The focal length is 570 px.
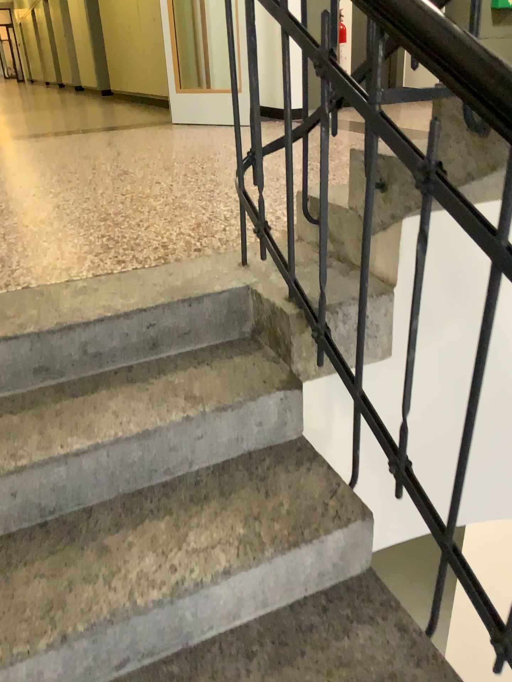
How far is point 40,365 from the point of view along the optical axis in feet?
4.44

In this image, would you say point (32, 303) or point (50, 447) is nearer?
point (50, 447)

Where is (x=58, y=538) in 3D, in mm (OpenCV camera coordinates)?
(-394, 411, 1136)

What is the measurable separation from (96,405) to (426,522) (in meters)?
0.75

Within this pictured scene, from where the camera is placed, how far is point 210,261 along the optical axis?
1.72m

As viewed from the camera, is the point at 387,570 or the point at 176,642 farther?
the point at 387,570

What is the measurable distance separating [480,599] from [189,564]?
511 mm

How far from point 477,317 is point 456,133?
629mm

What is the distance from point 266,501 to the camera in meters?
1.21

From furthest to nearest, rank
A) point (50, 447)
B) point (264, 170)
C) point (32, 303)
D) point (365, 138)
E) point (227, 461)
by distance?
point (264, 170) → point (32, 303) → point (227, 461) → point (50, 447) → point (365, 138)

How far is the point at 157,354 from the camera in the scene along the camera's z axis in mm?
1470

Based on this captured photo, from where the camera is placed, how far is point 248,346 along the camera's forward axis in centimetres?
152

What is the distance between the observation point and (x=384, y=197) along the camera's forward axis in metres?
1.41

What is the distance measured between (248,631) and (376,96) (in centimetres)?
102

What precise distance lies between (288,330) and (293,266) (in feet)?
0.98

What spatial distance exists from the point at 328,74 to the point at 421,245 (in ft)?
1.17

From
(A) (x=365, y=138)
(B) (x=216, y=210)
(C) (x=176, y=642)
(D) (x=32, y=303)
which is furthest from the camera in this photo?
(B) (x=216, y=210)

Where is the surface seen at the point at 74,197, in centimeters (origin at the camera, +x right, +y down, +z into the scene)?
(-85, -64, 267)

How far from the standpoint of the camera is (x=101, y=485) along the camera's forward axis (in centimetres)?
121

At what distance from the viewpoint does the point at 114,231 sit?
2.09 meters

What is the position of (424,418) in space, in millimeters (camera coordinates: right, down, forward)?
(507, 254, 1694)

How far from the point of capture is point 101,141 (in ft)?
14.4

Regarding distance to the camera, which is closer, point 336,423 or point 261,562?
point 261,562
